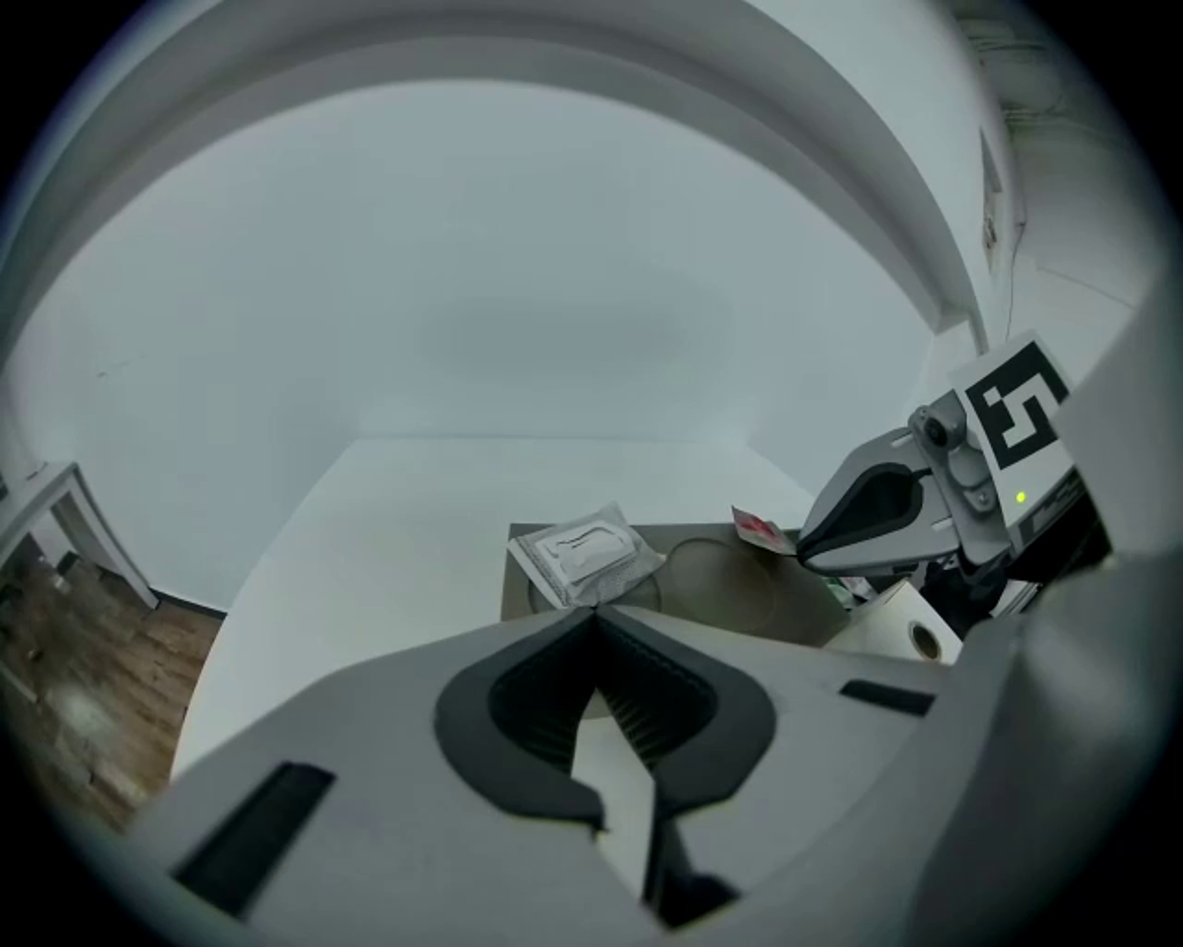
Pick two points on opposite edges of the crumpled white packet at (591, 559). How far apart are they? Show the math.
Physical size ≈ 7.2 cm
Edge pixels: (532, 580), (644, 541)
Size in the image = sqrt((644 - 532)^2 + (580 - 541)^2) = 119 px
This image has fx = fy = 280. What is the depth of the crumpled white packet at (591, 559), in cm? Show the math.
Depth = focal length * physical size / size in the image = 280 * 7.2 / 119 = 16.9 cm
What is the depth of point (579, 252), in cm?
34.2
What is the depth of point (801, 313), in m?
0.464
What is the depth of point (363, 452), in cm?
36.1
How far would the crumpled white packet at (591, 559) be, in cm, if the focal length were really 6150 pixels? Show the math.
Depth = focal length * physical size / size in the image = 6150 * 7.2 / 119 = 372.1 cm
